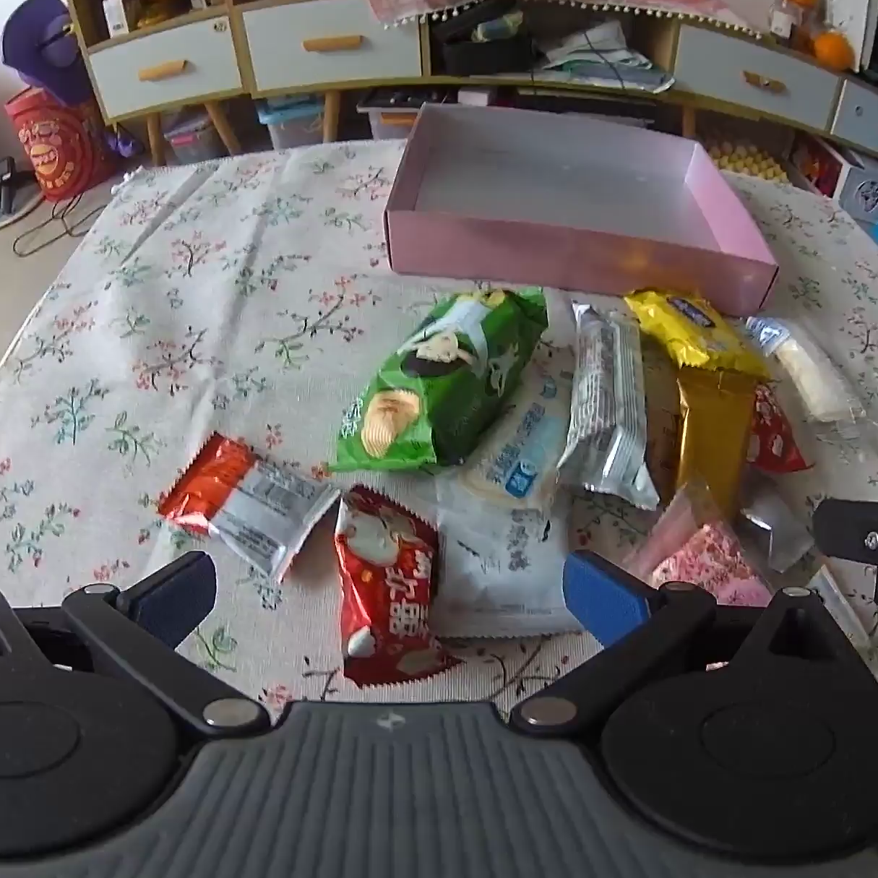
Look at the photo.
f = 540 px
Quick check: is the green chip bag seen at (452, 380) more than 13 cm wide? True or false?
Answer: False.
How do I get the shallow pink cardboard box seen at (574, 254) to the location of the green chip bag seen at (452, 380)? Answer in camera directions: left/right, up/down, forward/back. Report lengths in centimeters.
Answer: 8.4 to the left, 8.3 down, 7.9 back
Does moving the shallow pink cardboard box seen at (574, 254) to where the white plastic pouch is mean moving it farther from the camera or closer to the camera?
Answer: closer
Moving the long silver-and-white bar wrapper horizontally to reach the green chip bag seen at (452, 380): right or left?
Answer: left
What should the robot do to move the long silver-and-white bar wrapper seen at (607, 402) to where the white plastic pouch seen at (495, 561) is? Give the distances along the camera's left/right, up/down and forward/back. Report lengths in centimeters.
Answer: 4.8 to the left, 6.0 down, 0.9 back
